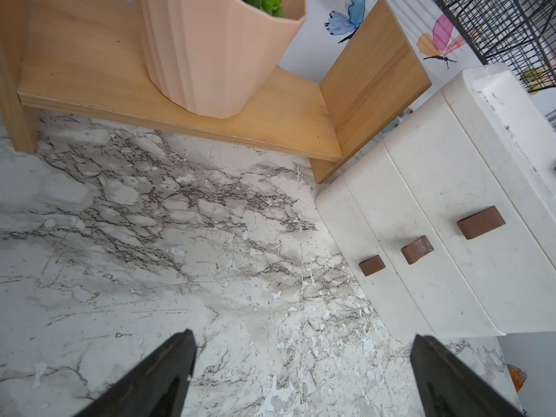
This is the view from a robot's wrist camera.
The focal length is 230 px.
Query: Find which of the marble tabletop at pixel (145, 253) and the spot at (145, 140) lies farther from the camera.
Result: the spot at (145, 140)
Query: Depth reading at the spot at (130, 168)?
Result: roughly 11.1 inches
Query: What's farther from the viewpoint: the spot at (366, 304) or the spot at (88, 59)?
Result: the spot at (366, 304)
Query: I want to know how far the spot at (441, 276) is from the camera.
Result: roughly 9.9 inches
